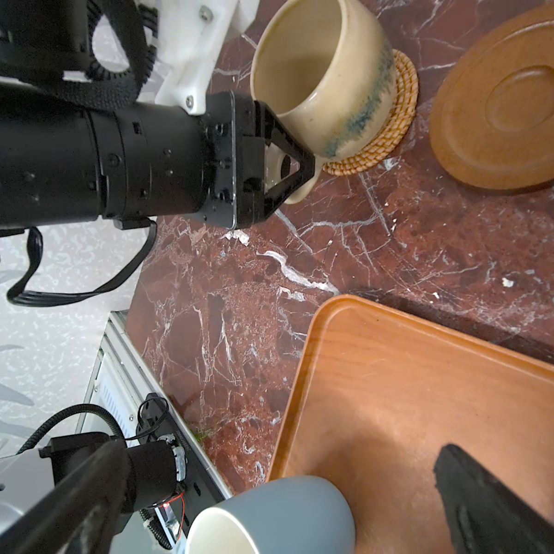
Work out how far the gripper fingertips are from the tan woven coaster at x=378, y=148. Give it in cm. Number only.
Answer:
24.4
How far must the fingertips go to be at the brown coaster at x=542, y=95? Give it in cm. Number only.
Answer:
24.9
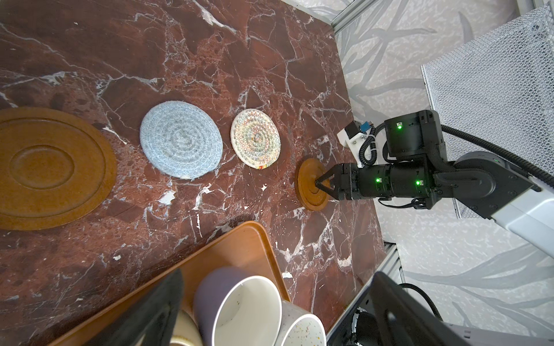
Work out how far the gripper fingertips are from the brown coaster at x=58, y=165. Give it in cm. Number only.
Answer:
24.6
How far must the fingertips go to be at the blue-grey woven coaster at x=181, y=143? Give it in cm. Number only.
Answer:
23.8
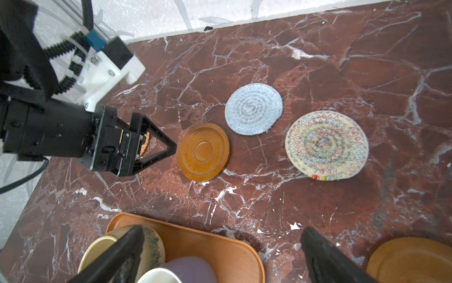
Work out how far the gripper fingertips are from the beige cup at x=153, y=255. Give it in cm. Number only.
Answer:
19.1
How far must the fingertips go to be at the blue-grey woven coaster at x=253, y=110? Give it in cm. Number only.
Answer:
24.3
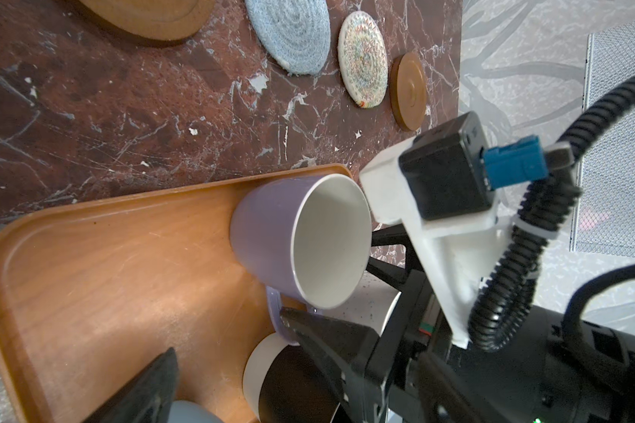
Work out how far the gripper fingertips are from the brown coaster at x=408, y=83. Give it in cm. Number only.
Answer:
43.4
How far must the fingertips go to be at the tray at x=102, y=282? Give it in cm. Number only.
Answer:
13.8
